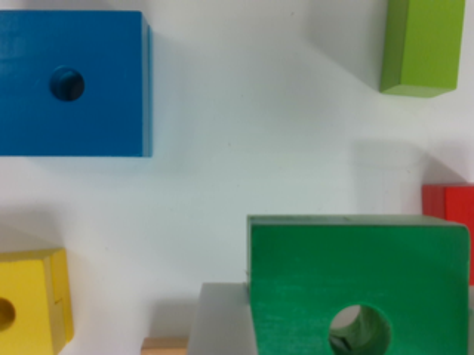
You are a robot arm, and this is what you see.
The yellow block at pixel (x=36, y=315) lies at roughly 0.222 meters from the camera.
